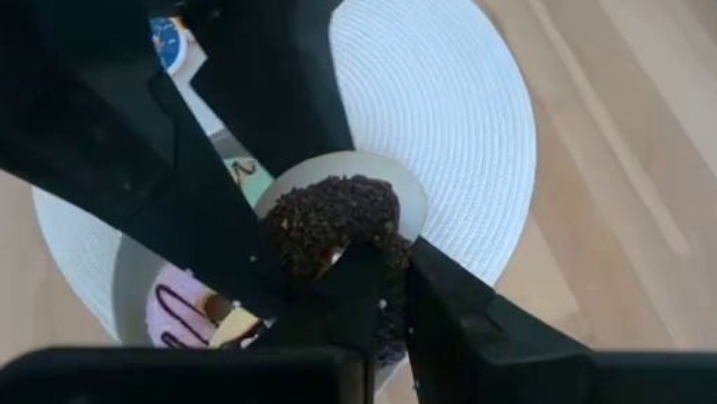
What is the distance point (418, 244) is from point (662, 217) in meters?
0.31

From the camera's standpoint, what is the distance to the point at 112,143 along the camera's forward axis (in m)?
0.09

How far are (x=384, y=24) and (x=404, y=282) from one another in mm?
324

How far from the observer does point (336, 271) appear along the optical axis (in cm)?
8.3

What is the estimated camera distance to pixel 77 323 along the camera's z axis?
0.964 feet

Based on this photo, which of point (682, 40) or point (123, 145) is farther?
point (682, 40)

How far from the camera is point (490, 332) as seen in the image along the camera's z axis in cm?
6.4

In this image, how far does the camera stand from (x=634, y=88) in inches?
14.48

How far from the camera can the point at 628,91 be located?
0.37 meters

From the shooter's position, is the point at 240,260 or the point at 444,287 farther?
the point at 240,260

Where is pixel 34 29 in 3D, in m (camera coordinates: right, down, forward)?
(-0.059, -0.031, 0.080)

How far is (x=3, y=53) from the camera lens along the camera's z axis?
0.08m

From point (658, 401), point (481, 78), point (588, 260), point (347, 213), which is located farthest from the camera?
point (481, 78)

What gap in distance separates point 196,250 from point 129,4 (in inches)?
2.12

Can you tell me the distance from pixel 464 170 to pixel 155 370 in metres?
0.32

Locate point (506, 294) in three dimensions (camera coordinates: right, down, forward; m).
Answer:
(0.100, 0.062, 0.315)

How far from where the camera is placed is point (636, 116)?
1.182 feet

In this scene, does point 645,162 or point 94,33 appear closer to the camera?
point 94,33

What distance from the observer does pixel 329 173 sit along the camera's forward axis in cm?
11.1

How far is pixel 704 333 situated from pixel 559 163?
0.15 m

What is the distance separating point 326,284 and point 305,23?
3.15 inches

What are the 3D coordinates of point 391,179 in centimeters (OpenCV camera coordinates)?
(0.8, -0.6, 11.1)

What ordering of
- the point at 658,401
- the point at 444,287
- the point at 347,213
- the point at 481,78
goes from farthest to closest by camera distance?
the point at 481,78
the point at 347,213
the point at 444,287
the point at 658,401
